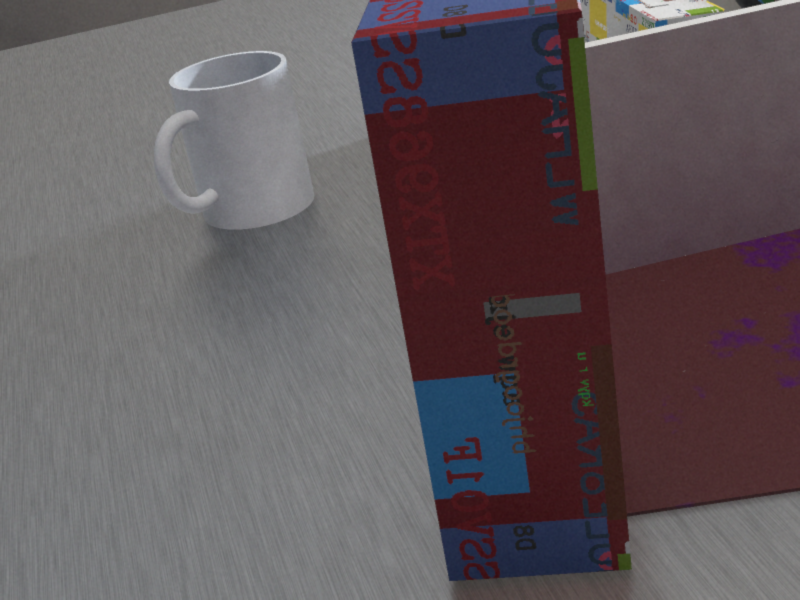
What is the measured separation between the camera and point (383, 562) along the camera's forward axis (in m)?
0.44

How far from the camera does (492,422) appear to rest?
38.9 cm

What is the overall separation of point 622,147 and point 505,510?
0.24 meters

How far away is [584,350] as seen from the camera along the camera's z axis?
1.226 feet

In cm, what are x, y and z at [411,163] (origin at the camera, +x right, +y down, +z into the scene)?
(0.3, -4.0, 34.9)

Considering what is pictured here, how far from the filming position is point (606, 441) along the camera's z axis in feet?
1.28

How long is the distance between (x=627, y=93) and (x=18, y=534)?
34.1 cm

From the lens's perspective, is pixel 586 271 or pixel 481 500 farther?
pixel 481 500

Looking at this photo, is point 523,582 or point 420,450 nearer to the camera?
point 523,582

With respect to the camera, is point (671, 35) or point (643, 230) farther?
point (643, 230)

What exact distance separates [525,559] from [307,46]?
0.78m

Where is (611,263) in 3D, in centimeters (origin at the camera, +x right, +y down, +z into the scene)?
(10.8, -1.9, 60.9)

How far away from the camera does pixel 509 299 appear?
36.7cm

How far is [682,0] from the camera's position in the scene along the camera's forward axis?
2.173 feet

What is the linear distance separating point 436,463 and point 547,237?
0.09 metres

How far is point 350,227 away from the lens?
0.72 meters

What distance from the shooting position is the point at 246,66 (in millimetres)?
767
